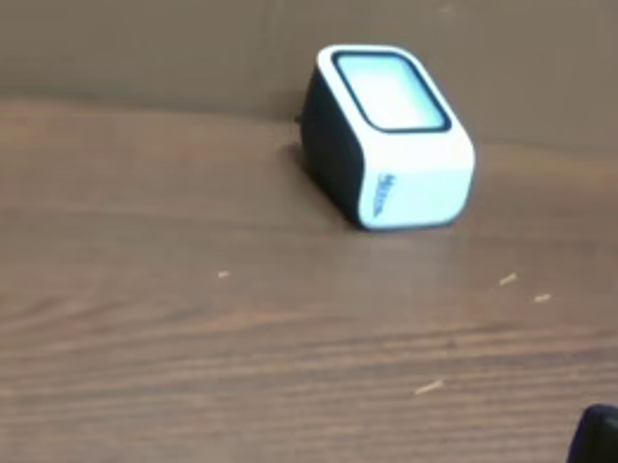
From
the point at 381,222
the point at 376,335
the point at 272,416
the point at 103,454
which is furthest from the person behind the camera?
the point at 381,222

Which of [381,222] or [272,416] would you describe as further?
[381,222]

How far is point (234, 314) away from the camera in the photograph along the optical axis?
43.8 cm

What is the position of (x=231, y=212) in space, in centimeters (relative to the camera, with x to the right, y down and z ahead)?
(-5.4, -1.3, 52.7)

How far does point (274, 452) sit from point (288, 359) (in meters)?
0.065

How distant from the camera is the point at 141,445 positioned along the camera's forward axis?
34.6 centimetres

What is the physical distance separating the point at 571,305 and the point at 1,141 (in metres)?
0.400

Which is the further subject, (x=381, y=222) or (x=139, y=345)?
(x=381, y=222)

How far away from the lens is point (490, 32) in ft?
2.222

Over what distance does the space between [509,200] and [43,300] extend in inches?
15.25

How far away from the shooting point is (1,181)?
0.489 metres

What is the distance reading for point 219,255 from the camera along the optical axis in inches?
19.03

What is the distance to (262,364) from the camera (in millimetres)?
411

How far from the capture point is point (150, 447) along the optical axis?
34.6 centimetres

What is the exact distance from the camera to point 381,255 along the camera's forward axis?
532 mm

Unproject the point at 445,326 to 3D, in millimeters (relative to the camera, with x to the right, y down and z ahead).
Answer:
(77, 55, 483)

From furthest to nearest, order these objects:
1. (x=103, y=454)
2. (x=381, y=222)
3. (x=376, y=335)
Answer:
(x=381, y=222)
(x=376, y=335)
(x=103, y=454)

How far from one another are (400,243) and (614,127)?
31.7 cm

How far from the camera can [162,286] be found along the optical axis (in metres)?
0.443

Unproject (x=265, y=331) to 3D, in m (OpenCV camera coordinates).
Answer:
(-0.026, 0.055, 0.434)

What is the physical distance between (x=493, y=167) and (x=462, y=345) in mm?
261

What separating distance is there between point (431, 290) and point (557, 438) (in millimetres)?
117

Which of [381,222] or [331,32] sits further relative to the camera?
[331,32]
